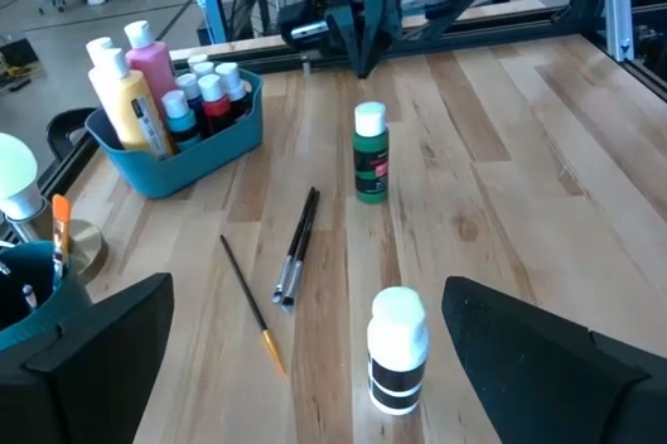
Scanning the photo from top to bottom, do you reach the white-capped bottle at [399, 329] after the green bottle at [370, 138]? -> yes
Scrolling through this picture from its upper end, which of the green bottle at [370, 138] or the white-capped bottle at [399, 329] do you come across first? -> the green bottle
